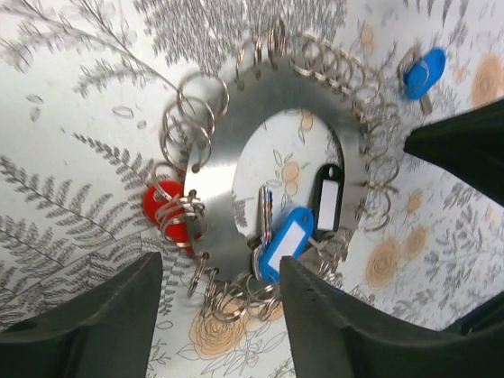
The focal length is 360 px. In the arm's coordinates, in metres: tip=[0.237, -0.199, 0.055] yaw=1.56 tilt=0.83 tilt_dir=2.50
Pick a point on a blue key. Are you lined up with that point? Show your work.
Blue key: pixel (426, 71)
Going straight down, the gripper lands at: (187, 244)
Gap right in the picture ≈ 0.171 m
Gap up in the picture ≈ 0.093 m
Picture right, in the arm's axes = (cos(yaw), sin(yaw)) = (cos(1.56), sin(1.56)) = (0.011, 1.000)
Picture up, in the arm's axes = (-sin(yaw), cos(yaw)) = (-1.000, 0.011)
Move = gap right * picture right + gap up * picture up = 0.171 * (0.011, 1.000) + 0.093 * (-1.000, 0.011) = (-0.091, 0.172) m
New position = tip + move = (0.237, -0.199) + (-0.091, 0.172) = (0.146, -0.027) m
Length of the move = sqrt((-0.091)^2 + 0.172^2) = 0.195 m
Lined up (within 0.02 m)? 0.195 >= 0.02, so no
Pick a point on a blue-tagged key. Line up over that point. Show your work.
Blue-tagged key: pixel (290, 239)
Going straight down, the gripper lands at: (187, 244)
Gap right in the picture ≈ 0.063 m
Gap up in the picture ≈ -0.006 m
Picture right, in the arm's axes = (cos(yaw), sin(yaw)) = (cos(1.56), sin(1.56)) = (0.011, 1.000)
Picture up, in the arm's axes = (-sin(yaw), cos(yaw)) = (-1.000, 0.011)
Move = gap right * picture right + gap up * picture up = 0.063 * (0.011, 1.000) + (-0.006) * (-1.000, 0.011) = (0.007, 0.063) m
New position = tip + move = (0.237, -0.199) + (0.007, 0.063) = (0.244, -0.136) m
Length of the move = sqrt(0.007^2 + 0.063^2) = 0.063 m
Lined up to begin with (within 0.02 m)? 0.063 >= 0.02, so no
